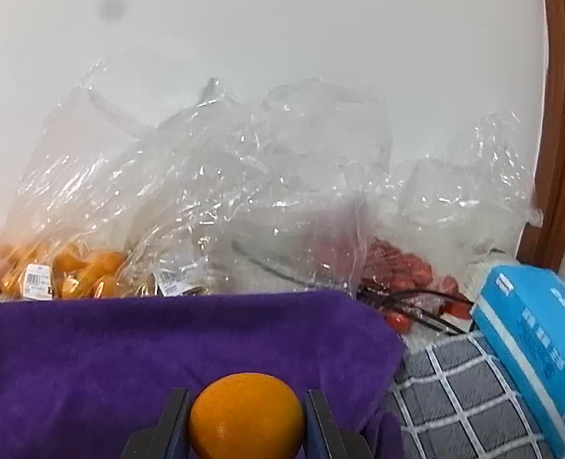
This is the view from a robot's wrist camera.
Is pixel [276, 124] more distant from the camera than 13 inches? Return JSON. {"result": false}
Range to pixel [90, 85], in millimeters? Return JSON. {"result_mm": 283}
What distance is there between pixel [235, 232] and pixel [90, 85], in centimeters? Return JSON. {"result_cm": 18.2}
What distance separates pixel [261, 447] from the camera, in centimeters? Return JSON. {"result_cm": 8.7}
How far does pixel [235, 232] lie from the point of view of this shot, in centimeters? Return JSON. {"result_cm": 30.8}
